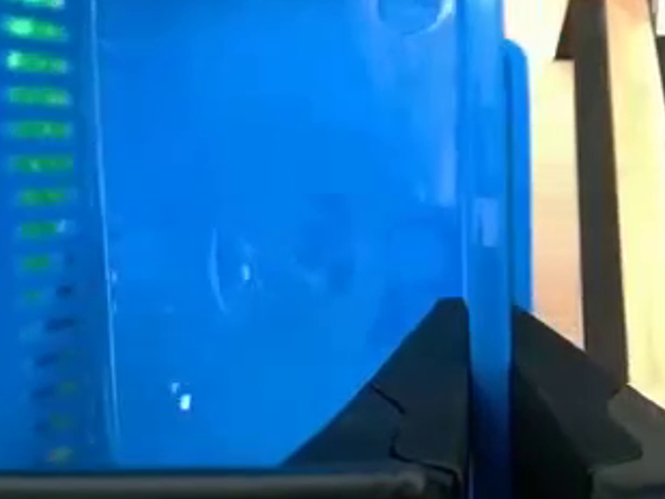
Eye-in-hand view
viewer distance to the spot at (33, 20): 18.4 cm.
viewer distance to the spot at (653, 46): 40.8 cm.
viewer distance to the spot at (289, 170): 17.8 cm.
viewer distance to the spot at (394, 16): 16.8 cm.
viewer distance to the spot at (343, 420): 6.9 cm.
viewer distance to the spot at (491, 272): 8.3 cm.
